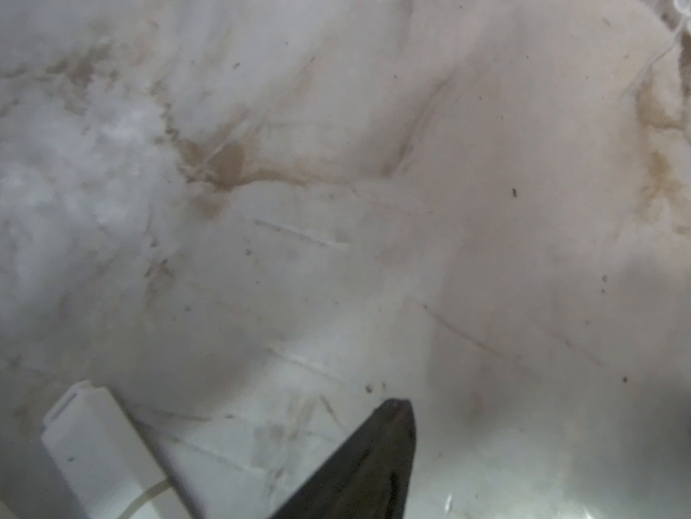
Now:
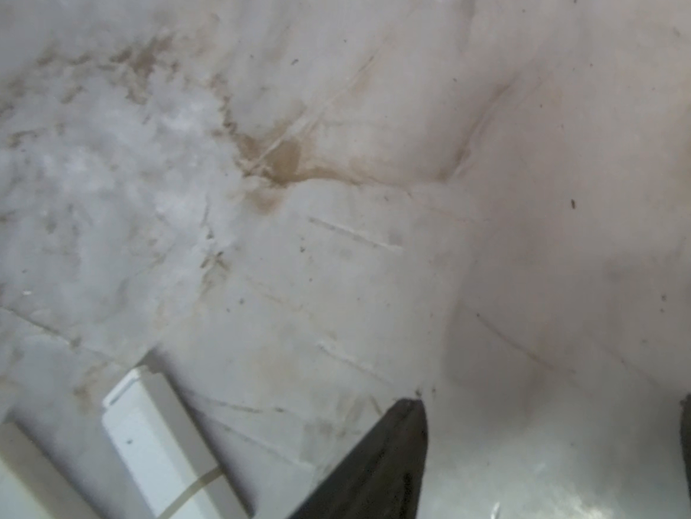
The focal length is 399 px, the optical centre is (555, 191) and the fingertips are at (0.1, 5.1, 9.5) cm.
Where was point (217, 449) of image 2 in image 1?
[165, 461]
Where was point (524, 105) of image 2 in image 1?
[463, 98]
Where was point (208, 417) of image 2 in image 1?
[155, 429]
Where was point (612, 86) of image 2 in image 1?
[547, 76]
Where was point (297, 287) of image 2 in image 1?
[243, 290]
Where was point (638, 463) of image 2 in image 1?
[587, 442]
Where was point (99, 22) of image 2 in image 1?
[34, 34]
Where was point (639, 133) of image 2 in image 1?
[576, 120]
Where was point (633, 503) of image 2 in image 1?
[584, 482]
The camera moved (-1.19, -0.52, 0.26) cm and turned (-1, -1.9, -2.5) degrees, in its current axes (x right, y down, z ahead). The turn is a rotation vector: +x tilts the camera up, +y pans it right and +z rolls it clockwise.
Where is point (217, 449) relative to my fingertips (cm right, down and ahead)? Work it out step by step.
In image 1: (165, 461)
Lens distortion: small
Without the rotation = (165, 461) rotated by (1, 1.9, 2.5) degrees = (183, 427)
Parallax in x = 183 - 217 = -34 px
Pixels from centre = 183 - 555 = -372 px
Depth = (focal length · move right - pixels from centre · move ahead) / parallax = (399 · (-1.19) - (-372) · 0.26) / (-34) = (-474.81 - (-96.72)) / (-34) = -378.09 / (-34) = 11.1 cm
Right of the camera ≈ -9.5 cm
Down from the camera ≈ 6.7 cm
From the fingertips = (right, down, depth) - fingertips = (-9.5, 6.7, 11.1) - (0.1, 5.1, 9.5) = (-9.6, 1.6, 1.6) cm
Between the fingers? no
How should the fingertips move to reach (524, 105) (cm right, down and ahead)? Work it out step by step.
In image 1: (463, 98)
Lens distortion: small
Without the rotation = (463, 98) rotated by (1, 1.9, 2.5) degrees = (481, 88)
Parallax in x = 481 - 524 = -43 px
Pixels from centre = 481 - 555 = -74 px
Depth = (focal length · move right - pixels from centre · move ahead) / parallax = (399 · (-1.19) - (-74) · 0.26) / (-43) = (-474.81 - (-19.24)) / (-43) = -455.57 / (-43) = 10.6 cm
Right of the camera ≈ -0.8 cm
Down from the camera ≈ -2.1 cm
From the fingertips = (right, down, depth) - fingertips = (-0.8, -2.1, 10.6) - (0.1, 5.1, 9.5) = (-0.9, -7.2, 1.1) cm
Between the fingers? no
